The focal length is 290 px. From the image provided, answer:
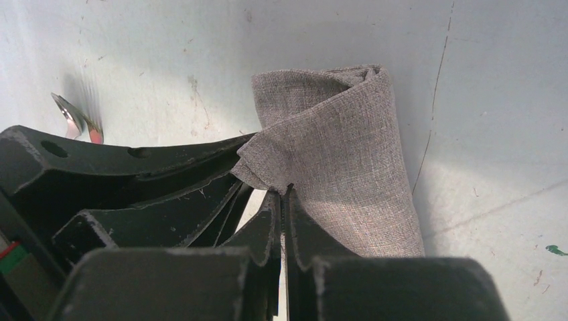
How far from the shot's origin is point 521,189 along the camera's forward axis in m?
0.133

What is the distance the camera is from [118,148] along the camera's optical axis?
0.112 metres

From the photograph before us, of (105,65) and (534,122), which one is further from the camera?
(105,65)

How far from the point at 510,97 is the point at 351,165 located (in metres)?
0.074

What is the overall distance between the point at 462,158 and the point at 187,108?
0.194 metres

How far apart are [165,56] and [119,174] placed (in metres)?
0.159

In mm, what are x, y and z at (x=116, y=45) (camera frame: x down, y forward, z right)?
(-101, 252, -150)

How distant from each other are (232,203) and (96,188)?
0.213ft

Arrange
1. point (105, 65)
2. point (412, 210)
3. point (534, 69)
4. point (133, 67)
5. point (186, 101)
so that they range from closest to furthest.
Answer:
point (534, 69) → point (412, 210) → point (186, 101) → point (133, 67) → point (105, 65)

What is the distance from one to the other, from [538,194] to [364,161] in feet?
0.261

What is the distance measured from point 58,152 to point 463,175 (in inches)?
6.60

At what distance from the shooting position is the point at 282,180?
0.463ft

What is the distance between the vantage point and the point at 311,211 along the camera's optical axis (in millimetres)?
153

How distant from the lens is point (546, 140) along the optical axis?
0.122 metres

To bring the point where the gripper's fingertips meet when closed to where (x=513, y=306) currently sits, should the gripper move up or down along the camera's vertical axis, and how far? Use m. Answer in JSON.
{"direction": "down", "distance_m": 0.061}

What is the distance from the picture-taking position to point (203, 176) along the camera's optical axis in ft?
0.439

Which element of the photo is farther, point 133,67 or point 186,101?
point 133,67

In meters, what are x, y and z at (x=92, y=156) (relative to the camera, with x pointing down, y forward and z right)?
(-0.001, 0.096, -0.065)

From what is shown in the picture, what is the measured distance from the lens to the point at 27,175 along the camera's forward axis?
2.96 inches

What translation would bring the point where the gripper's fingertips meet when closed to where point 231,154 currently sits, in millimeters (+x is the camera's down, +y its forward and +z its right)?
(-20, 0, -27)

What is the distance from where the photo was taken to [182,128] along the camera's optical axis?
243 millimetres

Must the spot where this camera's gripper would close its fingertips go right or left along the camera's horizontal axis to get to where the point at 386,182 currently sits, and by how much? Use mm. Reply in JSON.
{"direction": "right", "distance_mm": 51}

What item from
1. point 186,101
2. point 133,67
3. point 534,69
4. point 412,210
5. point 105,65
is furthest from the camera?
point 105,65

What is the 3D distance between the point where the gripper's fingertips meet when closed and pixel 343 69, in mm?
73

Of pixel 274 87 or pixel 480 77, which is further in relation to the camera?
pixel 274 87

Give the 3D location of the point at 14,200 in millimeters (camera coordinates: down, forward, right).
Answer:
(10, 74, -70)

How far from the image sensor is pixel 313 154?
0.465 ft
